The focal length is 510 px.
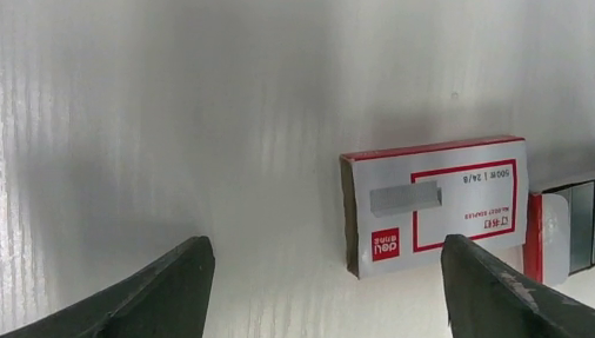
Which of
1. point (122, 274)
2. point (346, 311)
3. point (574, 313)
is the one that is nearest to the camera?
point (574, 313)

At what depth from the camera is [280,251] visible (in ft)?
0.530

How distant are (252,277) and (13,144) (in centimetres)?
7.5

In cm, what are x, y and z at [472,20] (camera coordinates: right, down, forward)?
(6.1, -5.2, 17.5)

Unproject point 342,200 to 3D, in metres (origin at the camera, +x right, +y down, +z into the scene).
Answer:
(0.015, 0.011, 0.167)

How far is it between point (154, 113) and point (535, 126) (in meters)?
0.138

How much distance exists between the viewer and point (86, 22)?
5.39 inches

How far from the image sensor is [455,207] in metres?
0.168

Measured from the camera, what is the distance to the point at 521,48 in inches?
7.21

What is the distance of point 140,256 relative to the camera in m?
0.148

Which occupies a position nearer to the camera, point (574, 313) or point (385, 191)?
point (574, 313)

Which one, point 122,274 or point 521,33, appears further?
point 521,33

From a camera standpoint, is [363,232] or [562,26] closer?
[363,232]

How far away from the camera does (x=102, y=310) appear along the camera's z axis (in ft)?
0.304

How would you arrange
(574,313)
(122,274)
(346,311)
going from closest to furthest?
1. (574,313)
2. (122,274)
3. (346,311)

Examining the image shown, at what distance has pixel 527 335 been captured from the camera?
0.081m

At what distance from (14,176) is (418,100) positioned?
122 millimetres

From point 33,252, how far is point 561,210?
6.90 inches

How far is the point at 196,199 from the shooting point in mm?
151

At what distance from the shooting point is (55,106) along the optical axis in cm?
13.7

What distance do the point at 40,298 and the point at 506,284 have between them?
0.119 m

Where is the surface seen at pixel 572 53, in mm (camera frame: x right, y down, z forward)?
(107, -45, 191)

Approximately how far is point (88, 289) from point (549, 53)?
0.177m
